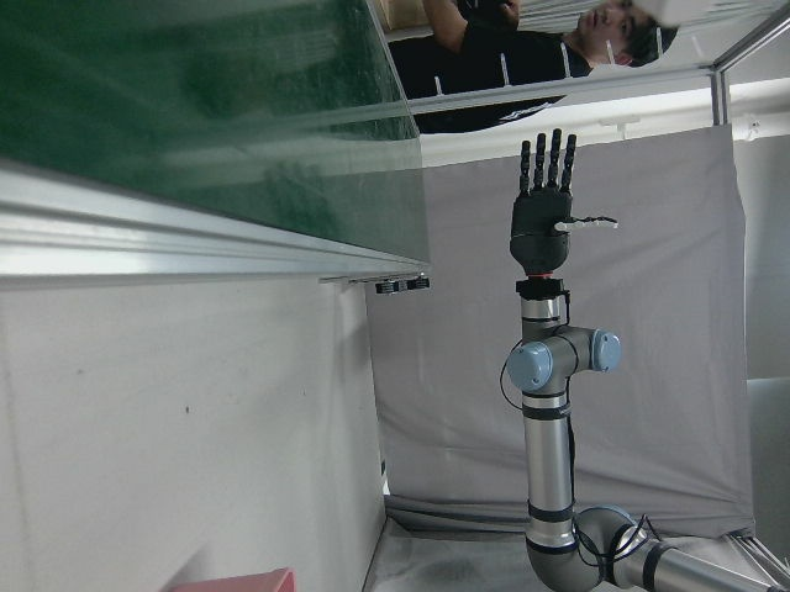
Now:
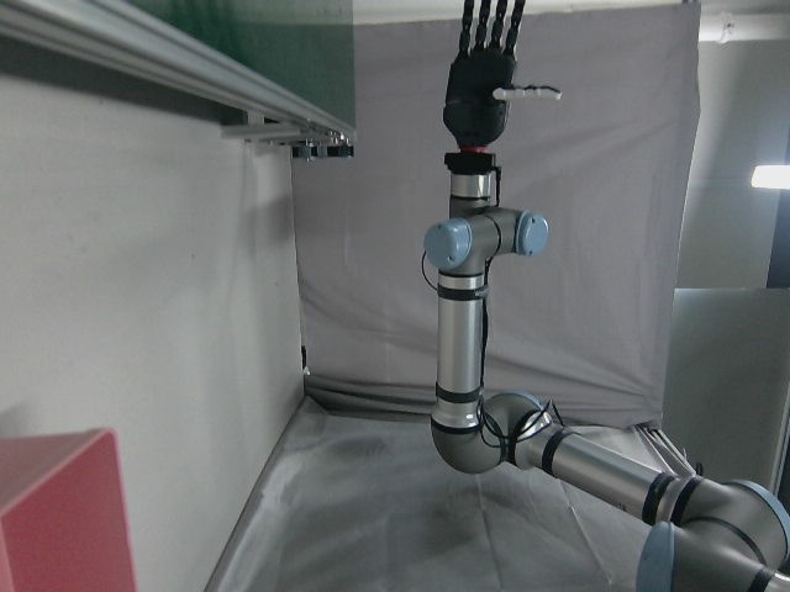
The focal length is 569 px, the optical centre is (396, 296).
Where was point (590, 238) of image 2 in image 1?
[654, 345]
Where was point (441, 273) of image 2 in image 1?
[524, 394]
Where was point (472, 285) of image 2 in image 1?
[555, 404]
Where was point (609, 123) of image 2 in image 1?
[658, 239]
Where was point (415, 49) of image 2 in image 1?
[473, 189]
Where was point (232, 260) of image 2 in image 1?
[330, 392]
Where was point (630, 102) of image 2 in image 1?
[676, 219]
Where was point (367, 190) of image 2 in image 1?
[437, 314]
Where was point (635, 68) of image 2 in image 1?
[676, 189]
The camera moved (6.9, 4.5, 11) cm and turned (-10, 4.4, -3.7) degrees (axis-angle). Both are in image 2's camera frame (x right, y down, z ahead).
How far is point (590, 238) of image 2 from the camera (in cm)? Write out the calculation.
Match in image 1: (654, 345)
Lens distortion: small
Corrected for the turn = (654, 345) rotated by (10, -4.4, 3.7) degrees = (602, 260)
Shift in y = 260 - 238 = 22 px
Pixels from centre = 260 - 296 = -36 px
Depth = (focal length · move down - pixels from centre · move ahead) / shift = (569 · 4.5 - (-36) · 11) / 22 = (2560.5 - (-396)) / 22 = 2956.5 / 22 = 134.4 cm
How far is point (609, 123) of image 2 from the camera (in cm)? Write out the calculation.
Match in image 1: (658, 239)
Lens distortion: small
Corrected for the turn = (658, 239) rotated by (10, -4.4, 3.7) degrees = (620, 155)
Shift in y = 155 - 123 = 32 px
Pixels from centre = 155 - 296 = -141 px
Depth = (focal length · move down - pixels from centre · move ahead) / shift = (569 · 4.5 - (-141) · 11) / 32 = (2560.5 - (-1551)) / 32 = 4111.5 / 32 = 128.5 cm
